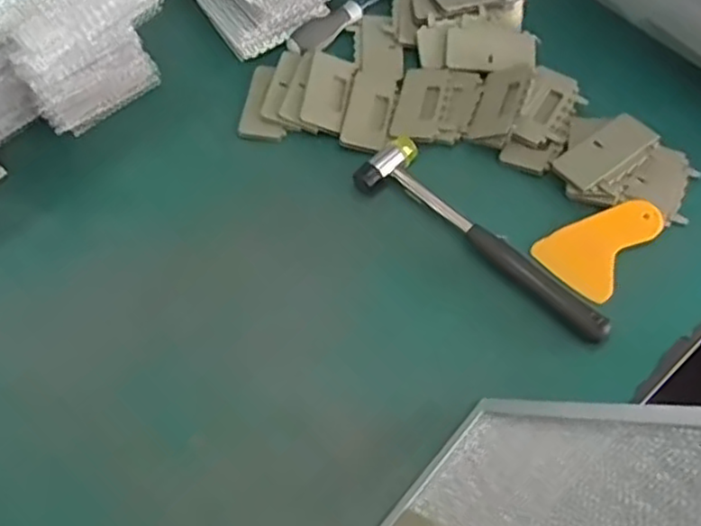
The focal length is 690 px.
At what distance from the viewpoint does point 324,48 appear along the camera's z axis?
0.678m

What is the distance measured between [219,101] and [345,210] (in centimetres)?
17.7

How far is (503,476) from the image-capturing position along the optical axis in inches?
16.39

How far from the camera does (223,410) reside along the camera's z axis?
0.544m

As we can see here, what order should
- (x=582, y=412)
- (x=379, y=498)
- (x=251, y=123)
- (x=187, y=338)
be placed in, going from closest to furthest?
(x=582, y=412) → (x=379, y=498) → (x=187, y=338) → (x=251, y=123)

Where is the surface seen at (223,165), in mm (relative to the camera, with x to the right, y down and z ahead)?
(-117, -89, 632)

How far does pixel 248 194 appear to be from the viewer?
61.4 cm

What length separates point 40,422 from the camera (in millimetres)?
536

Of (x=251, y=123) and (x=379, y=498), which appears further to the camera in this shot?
(x=251, y=123)

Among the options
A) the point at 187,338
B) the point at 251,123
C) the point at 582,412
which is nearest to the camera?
the point at 582,412

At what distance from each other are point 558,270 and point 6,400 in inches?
17.79

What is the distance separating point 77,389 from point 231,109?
29.3 centimetres

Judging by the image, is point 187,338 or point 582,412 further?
point 187,338

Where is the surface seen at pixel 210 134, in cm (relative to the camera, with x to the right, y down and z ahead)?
(-13.2, -12.1, 64.9)

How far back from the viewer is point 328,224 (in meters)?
0.602

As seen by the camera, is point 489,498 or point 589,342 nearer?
point 489,498

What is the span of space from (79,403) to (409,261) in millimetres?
289

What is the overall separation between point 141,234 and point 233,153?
0.370 ft

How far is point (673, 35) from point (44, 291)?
0.610m

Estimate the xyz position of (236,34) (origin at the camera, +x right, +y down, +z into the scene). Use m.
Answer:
(-0.115, -0.230, 0.696)

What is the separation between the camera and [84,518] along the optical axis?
50.8 centimetres

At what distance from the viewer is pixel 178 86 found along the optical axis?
0.683 m

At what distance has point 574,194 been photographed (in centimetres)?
58.3
